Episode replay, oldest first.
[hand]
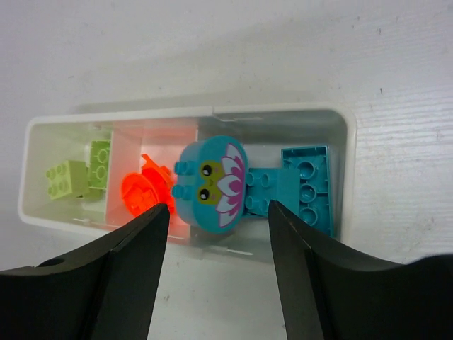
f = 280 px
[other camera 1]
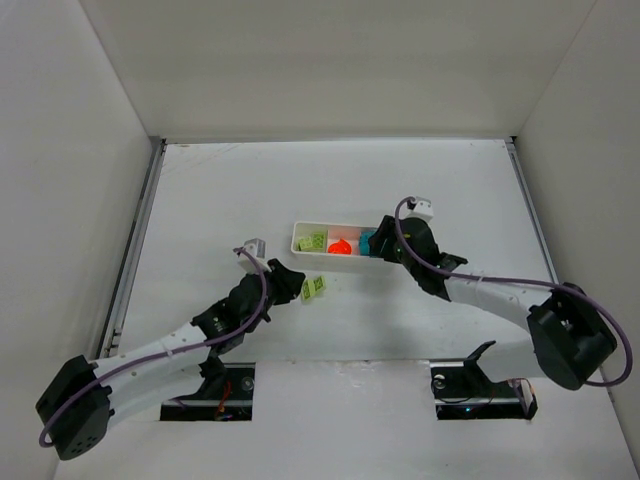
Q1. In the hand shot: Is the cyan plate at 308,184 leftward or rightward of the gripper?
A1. I'm going with right.

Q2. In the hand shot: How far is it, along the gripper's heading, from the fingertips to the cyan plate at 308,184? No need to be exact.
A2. Approx. 3 centimetres.

